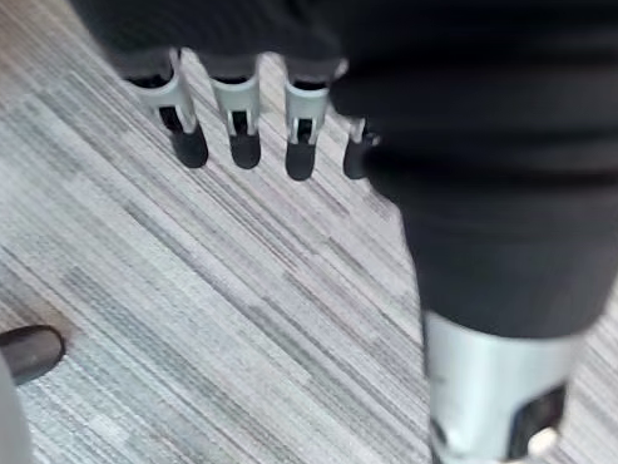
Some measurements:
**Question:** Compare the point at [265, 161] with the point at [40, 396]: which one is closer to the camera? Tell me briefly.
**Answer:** Looks like the point at [40, 396].

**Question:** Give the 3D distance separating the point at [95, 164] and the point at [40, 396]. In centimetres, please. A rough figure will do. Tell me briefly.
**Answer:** About 34cm apart.

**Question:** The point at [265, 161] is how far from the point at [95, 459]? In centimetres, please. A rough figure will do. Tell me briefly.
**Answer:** Roughly 51cm.

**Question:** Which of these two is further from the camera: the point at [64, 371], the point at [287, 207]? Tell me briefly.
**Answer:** The point at [287, 207] is more distant.

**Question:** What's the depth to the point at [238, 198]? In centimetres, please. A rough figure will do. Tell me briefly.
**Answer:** The point at [238, 198] sits about 63cm away.

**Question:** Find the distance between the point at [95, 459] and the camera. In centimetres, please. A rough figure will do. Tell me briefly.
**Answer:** Around 51cm.

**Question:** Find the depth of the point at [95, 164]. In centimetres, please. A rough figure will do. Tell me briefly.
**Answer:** It's roughly 58cm from the lens.

